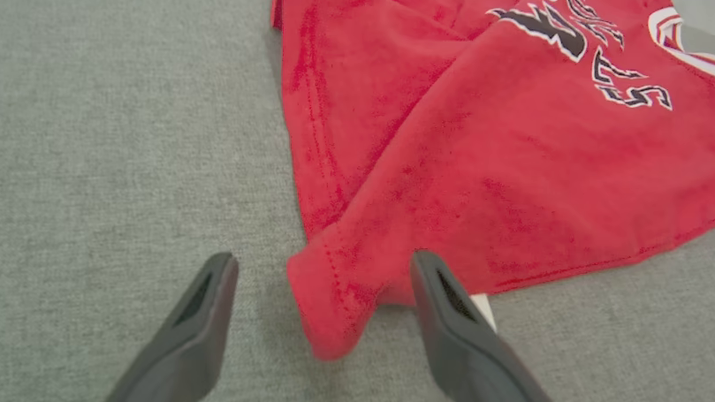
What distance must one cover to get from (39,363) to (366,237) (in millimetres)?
96

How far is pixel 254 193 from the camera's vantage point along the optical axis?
0.15 m

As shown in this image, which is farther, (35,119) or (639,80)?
(639,80)

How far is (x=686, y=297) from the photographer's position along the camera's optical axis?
0.19 metres

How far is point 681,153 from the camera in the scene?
249 millimetres

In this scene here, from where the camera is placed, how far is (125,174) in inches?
5.64

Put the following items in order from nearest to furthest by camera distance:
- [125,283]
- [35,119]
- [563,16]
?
1. [125,283]
2. [35,119]
3. [563,16]

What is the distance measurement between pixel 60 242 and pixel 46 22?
0.13 m

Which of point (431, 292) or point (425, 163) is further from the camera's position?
point (425, 163)

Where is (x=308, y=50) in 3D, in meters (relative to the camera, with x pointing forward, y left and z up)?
(0.199, 0.022, 0.069)

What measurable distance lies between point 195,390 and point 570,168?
0.588 ft

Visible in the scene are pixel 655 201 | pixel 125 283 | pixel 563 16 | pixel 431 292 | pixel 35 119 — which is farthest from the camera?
pixel 563 16

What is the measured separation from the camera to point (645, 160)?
23.3 centimetres

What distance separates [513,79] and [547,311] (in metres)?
0.10

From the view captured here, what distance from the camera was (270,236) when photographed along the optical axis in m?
0.14

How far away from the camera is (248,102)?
0.602 feet

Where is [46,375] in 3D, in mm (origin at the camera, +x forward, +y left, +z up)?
(103, 79, -45)

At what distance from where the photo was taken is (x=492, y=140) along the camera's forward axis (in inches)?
7.20

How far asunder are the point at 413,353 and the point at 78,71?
0.17m

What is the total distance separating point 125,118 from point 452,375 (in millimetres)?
146

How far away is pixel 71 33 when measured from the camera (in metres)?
0.18

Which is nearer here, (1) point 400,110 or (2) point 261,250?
(2) point 261,250

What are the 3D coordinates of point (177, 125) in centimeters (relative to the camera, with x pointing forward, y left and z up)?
(16.4, 7.0, 2.9)
